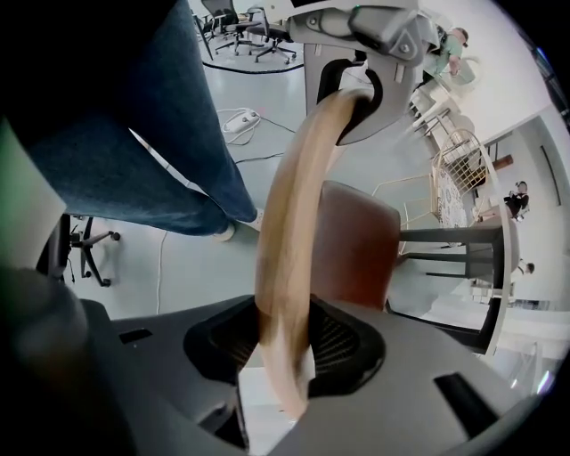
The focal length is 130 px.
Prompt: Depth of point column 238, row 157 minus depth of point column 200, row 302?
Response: Depth difference is 158 mm.

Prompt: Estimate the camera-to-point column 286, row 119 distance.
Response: 838 mm or so.

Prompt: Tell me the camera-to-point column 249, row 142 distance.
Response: Point column 249, row 142 sits about 781 mm away.

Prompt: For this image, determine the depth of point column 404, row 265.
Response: Estimated at 832 mm.

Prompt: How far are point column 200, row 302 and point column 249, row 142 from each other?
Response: Approximately 1014 mm.

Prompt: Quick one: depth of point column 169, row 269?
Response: It's roughly 597 mm from the lens.

